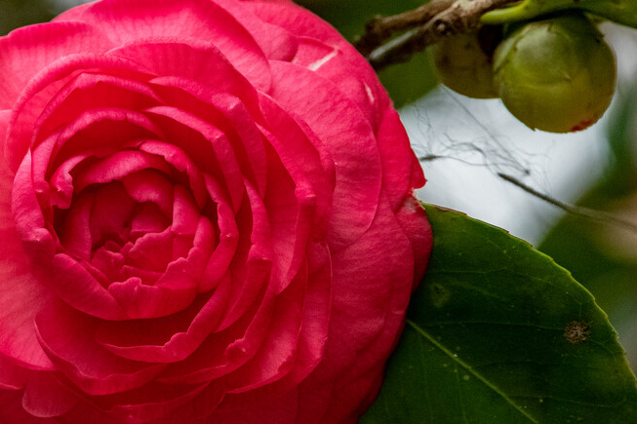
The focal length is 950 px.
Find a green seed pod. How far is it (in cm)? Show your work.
Location: (556, 73)
Opposite edges: (493, 69), (616, 77)
Apparent size = √((616 − 493)² + (77 − 69)²) = 123 px
Real size ≈ 2.0 cm
Distance = focal length × real size ÷ apparent size = 950 × 2.0 ÷ 123 = 15.4 cm
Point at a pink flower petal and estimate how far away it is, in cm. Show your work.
Location: (178, 25)
Opposite edges: (58, 18), (263, 52)
Apparent size = √((263 − 58)² + (52 − 18)²) = 208 px
Real size ≈ 3.2 cm
Distance = focal length × real size ÷ apparent size = 950 × 3.2 ÷ 208 = 14.6 cm
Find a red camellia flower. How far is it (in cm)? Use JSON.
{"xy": [163, 238], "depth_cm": 13.5}
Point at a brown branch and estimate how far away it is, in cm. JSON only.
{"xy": [459, 16], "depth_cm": 16.7}
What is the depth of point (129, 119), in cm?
13.7
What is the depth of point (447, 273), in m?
0.154
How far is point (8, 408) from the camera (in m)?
0.148
